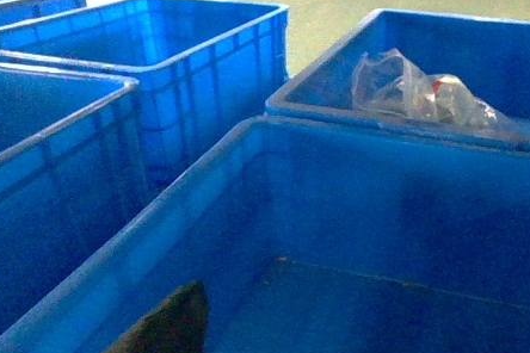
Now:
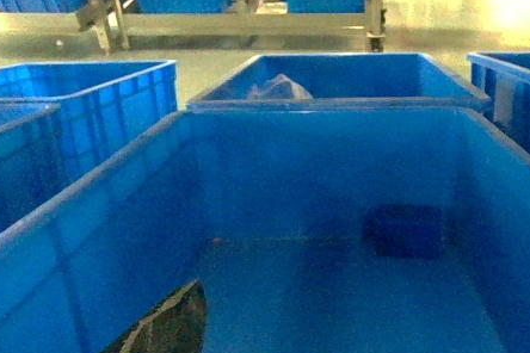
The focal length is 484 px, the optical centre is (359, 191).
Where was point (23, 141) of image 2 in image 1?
[92, 129]
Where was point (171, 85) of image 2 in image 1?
[281, 34]
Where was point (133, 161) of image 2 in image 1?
[169, 218]
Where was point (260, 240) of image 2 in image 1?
[331, 271]
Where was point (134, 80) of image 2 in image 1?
[234, 37]
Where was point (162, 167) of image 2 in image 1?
[216, 205]
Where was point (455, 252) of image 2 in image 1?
out of view
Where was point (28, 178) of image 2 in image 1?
[96, 169]
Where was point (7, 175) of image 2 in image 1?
[71, 171]
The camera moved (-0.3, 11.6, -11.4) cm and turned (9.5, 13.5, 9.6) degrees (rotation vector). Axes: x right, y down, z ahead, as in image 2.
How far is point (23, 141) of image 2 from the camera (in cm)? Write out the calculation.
Same point in image 1: (92, 129)
Lens distortion: small
With the camera's turn undone = (92, 129) rotated by (-9.5, -13.5, -9.6) degrees = (-84, 270)
Shift in y = 270 - 141 = 129 px
Pixels from centre = 270 - 191 = 79 px
Depth = (focal length * move down - pixels from centre * move ahead) / shift = (484 * 11.6 - 79 * (-11.4)) / 129 = (5614.4 - (-900.6)) / 129 = 6515 / 129 = 50.5 cm
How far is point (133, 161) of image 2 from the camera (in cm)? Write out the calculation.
Same point in image 1: (169, 218)
Lens distortion: small
With the camera's turn undone = (169, 218) rotated by (-9.5, -13.5, -9.6) degrees = (29, 357)
Shift in y = 357 - 161 = 196 px
Pixels from centre = 357 - 191 = 166 px
Depth = (focal length * move down - pixels from centre * move ahead) / shift = (484 * 11.6 - 166 * (-11.4)) / 196 = (5614.4 - (-1892.4)) / 196 = 7506.8 / 196 = 38.3 cm
